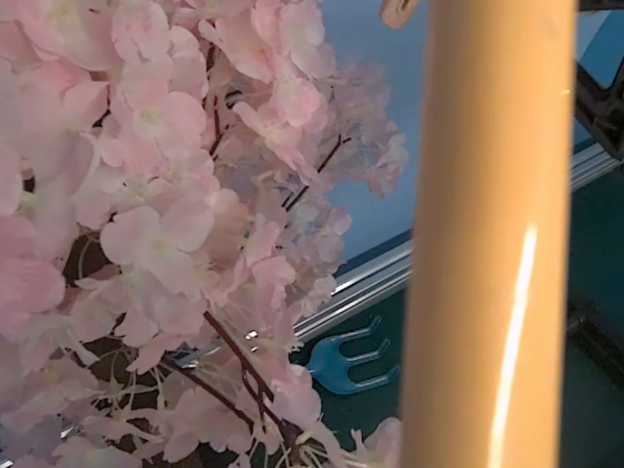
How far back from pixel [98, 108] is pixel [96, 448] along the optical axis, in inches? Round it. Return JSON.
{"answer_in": 3}
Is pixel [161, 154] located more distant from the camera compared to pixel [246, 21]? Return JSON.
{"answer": false}
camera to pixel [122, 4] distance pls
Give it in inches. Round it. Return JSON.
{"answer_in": 9}
